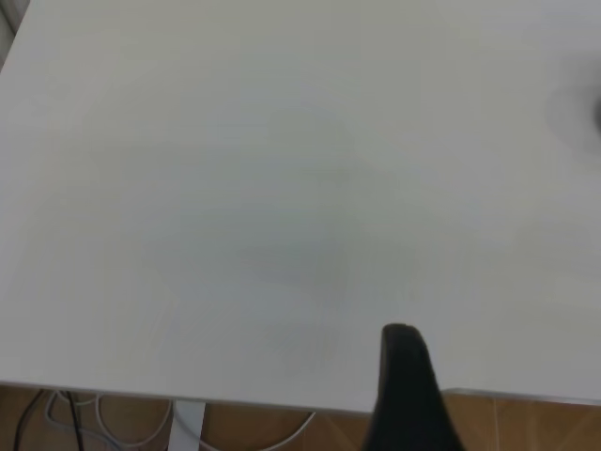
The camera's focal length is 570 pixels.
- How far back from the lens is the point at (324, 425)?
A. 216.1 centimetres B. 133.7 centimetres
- B
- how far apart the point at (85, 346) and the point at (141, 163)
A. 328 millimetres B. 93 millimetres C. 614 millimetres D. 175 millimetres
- D
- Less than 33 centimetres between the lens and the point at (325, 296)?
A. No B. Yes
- A
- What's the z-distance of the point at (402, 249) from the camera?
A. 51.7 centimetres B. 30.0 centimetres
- A
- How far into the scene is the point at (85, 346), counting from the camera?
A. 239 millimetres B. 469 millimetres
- B
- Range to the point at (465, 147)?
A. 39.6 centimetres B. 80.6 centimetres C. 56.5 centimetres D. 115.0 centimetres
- C
